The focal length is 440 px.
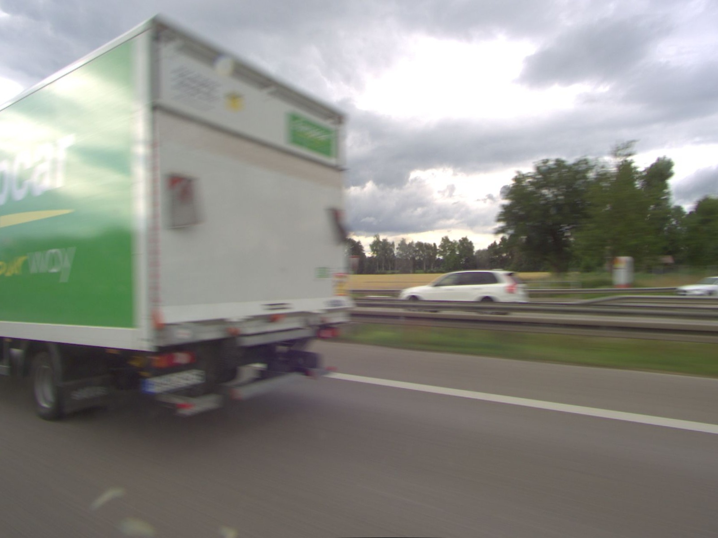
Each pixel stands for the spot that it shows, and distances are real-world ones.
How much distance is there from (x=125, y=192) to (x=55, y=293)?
1432 mm

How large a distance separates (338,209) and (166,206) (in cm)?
135

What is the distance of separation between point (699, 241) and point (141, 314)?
147 feet

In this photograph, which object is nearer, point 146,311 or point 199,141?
point 199,141

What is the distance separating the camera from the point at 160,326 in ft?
11.2

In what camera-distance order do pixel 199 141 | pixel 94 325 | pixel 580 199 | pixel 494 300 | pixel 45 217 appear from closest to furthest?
pixel 199 141 < pixel 94 325 < pixel 45 217 < pixel 494 300 < pixel 580 199

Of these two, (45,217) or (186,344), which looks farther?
(45,217)

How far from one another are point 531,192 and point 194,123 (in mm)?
50732

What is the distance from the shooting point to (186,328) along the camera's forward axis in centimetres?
323

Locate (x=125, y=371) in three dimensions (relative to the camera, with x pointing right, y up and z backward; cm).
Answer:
(-212, -90, -417)

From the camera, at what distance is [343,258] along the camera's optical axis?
3.93 m

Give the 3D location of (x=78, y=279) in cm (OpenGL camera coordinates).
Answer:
(-253, -9, -417)

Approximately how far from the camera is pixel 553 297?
30732 millimetres

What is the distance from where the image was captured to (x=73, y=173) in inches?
168

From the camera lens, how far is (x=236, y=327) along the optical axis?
295 centimetres

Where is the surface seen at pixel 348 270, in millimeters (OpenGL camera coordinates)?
(-84, -14, -3996)

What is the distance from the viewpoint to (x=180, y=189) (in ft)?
10.8

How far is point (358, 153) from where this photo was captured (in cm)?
418

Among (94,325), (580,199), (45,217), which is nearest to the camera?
(94,325)

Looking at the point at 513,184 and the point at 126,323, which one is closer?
the point at 126,323

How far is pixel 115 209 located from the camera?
12.6ft

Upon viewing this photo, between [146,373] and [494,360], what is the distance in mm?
5856

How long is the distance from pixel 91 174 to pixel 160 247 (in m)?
1.12
